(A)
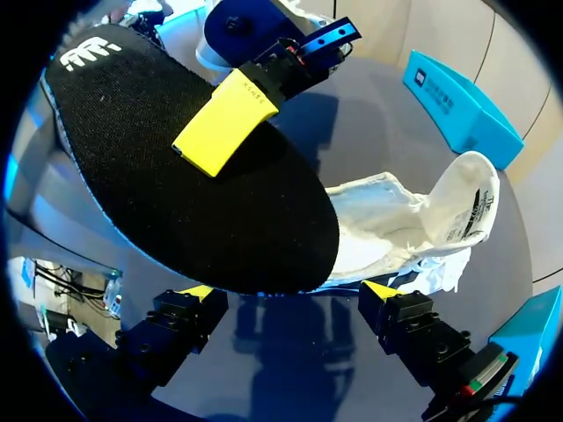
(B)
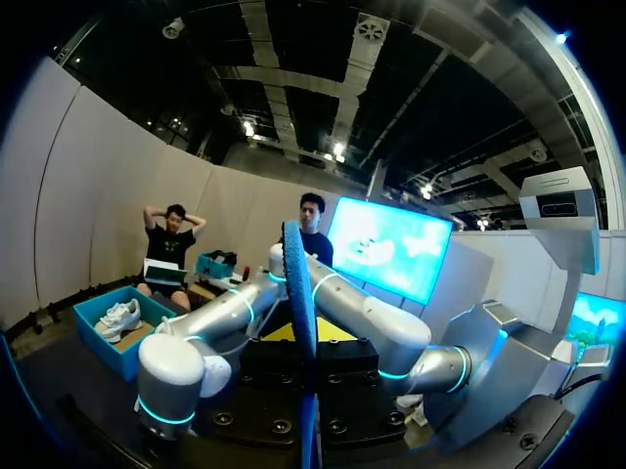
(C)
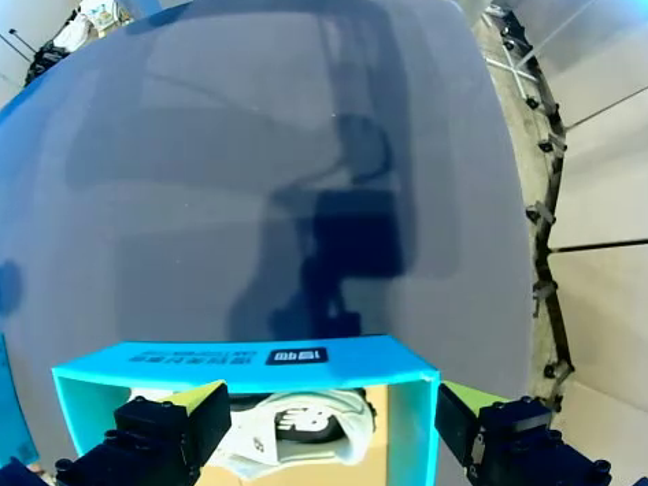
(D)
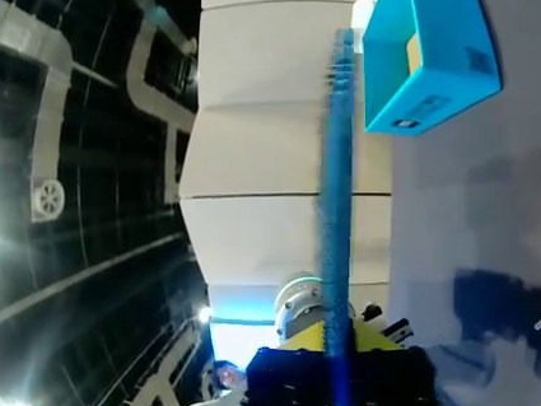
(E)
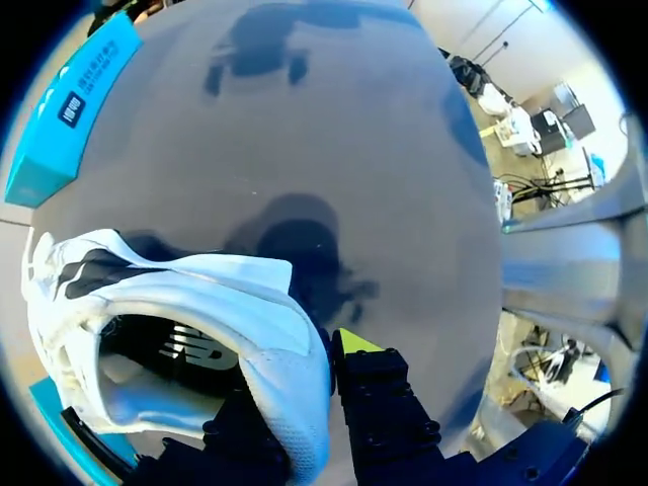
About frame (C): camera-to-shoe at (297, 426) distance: 26 centimetres
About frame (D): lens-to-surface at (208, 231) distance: 182 centimetres
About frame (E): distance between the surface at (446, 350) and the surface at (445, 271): 10 centimetres
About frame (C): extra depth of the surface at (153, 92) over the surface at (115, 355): 11 centimetres
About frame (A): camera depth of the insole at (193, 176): 6 centimetres
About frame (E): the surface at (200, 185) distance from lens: 18 centimetres
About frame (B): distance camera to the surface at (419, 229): 143 centimetres
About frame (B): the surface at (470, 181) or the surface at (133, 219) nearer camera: The surface at (133, 219)
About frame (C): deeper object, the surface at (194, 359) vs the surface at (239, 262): The surface at (239, 262)
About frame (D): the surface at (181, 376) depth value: 567 centimetres
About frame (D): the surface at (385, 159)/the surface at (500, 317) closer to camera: The surface at (500, 317)
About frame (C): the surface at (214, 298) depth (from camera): 33 centimetres
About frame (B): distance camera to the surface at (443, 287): 202 centimetres
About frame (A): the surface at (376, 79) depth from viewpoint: 42 centimetres
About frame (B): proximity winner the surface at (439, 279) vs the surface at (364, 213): The surface at (364, 213)
